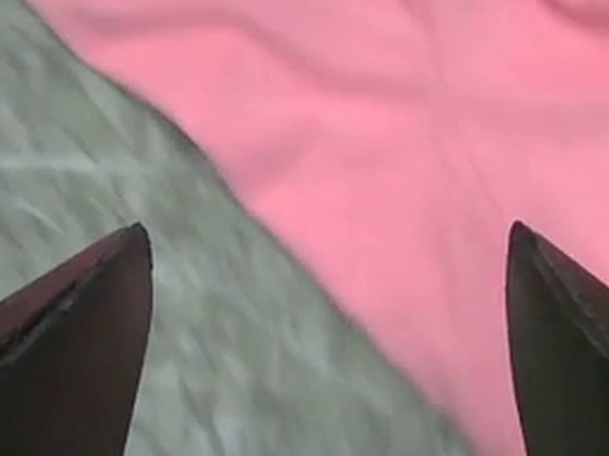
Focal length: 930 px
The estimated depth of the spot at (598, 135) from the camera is 0.354 metres.
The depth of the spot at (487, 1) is 0.339 metres.
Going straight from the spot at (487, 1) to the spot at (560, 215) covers 0.087 metres.
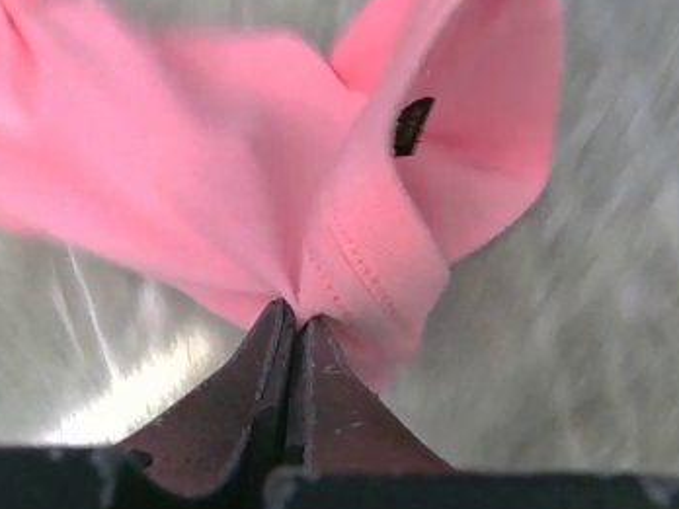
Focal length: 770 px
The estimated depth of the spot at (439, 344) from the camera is 0.359 metres.
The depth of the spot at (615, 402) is 0.357 metres.
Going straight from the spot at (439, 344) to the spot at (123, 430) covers 0.149 metres.
